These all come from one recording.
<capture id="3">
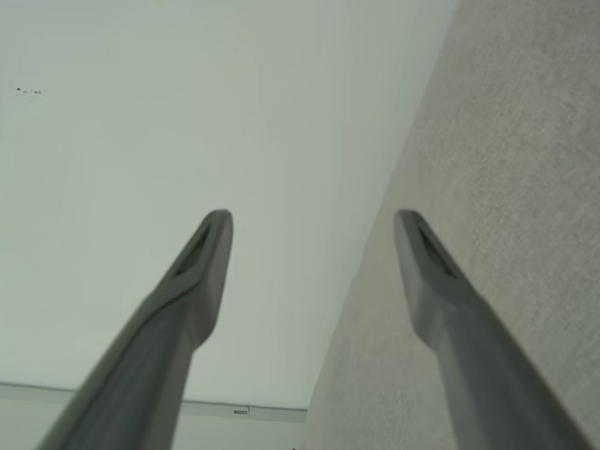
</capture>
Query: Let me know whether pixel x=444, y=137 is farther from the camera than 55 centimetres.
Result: Nope.
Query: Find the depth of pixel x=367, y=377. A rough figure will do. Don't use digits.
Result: Forty-one centimetres.
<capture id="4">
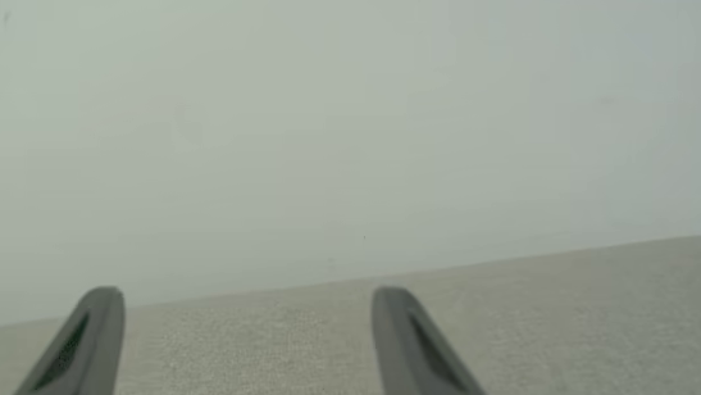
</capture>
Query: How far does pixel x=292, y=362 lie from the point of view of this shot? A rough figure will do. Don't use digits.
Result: Thirty-eight centimetres.
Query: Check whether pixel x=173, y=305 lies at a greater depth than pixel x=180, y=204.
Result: Nope.
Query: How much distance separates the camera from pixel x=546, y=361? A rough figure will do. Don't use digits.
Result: Thirty-six centimetres.
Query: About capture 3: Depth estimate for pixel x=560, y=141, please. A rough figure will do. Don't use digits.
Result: Nineteen centimetres.
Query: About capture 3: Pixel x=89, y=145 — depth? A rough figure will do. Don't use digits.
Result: Sixty-five centimetres.
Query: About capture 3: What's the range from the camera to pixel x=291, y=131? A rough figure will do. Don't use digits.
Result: Sixty-two centimetres.
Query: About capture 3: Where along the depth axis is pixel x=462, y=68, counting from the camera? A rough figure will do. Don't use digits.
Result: Thirty-one centimetres.
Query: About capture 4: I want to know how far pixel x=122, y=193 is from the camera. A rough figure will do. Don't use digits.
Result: Sixty-four centimetres.
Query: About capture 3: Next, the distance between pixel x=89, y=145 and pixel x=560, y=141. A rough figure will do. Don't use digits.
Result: Sixty-six centimetres.
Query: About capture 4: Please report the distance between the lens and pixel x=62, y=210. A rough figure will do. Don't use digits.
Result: Sixty-four centimetres.
